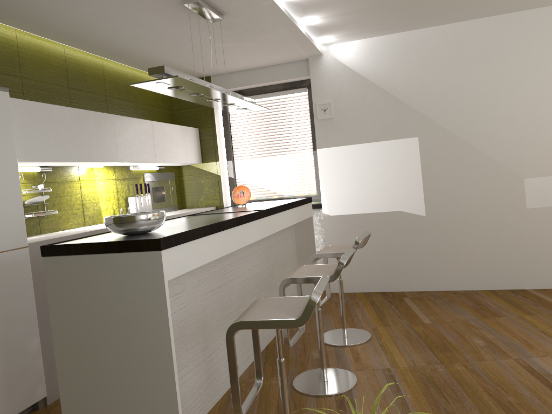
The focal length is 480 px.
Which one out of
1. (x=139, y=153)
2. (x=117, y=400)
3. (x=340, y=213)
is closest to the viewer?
(x=117, y=400)

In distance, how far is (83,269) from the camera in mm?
2243

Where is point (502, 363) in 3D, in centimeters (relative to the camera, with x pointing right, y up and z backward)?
(149, -103, -315)

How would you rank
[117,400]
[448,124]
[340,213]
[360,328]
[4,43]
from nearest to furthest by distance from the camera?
1. [117,400]
2. [4,43]
3. [360,328]
4. [448,124]
5. [340,213]

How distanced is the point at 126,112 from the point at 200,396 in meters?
3.28

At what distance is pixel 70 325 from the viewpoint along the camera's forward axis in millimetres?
2292

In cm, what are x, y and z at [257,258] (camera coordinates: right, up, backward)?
(-15, -42, -386)

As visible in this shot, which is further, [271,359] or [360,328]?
[360,328]

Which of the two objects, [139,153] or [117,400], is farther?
[139,153]

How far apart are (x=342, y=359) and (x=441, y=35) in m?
3.42

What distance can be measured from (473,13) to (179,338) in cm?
405

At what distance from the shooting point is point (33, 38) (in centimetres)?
389

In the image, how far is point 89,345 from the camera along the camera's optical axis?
2267 mm

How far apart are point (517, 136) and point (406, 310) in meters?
2.07

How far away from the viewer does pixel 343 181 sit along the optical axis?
531 centimetres

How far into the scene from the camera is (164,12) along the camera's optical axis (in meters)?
3.58

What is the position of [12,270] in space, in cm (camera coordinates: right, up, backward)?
(-164, -39, -297)

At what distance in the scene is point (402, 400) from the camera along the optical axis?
9.10 feet

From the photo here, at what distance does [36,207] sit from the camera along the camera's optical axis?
3.79 meters

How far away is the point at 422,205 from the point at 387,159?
2.03 ft

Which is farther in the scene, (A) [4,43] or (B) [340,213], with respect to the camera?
(B) [340,213]

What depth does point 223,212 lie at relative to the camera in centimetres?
376

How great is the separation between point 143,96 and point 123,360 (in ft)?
12.4
